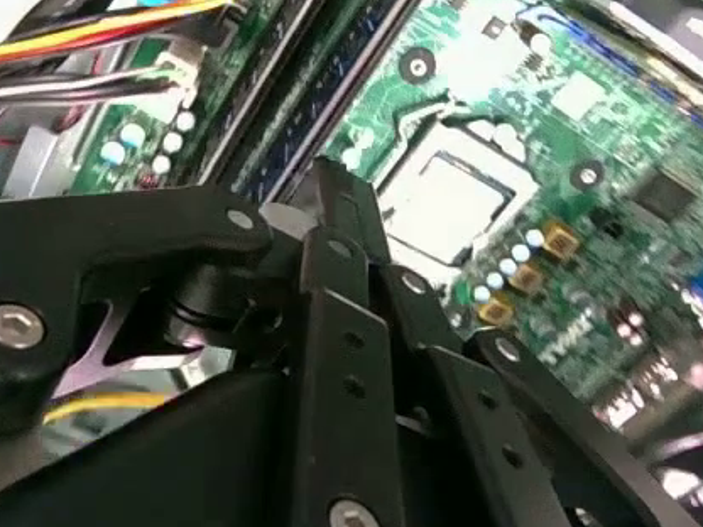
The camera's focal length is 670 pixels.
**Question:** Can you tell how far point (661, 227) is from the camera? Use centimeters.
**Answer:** By my estimate, point (661, 227) is 26.0 centimeters from the camera.

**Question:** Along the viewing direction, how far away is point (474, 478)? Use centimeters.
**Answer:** The camera sees point (474, 478) at a depth of 8.4 centimeters.

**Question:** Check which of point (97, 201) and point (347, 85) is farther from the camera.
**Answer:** Comparing point (347, 85) and point (97, 201), the more distant object is point (347, 85).

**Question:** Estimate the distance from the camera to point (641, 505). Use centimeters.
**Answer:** In this image, the depth of point (641, 505) is roughly 10.1 centimeters.

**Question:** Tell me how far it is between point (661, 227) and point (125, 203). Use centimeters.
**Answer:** The estimated distance from point (125, 203) to point (661, 227) is 21.8 centimeters.

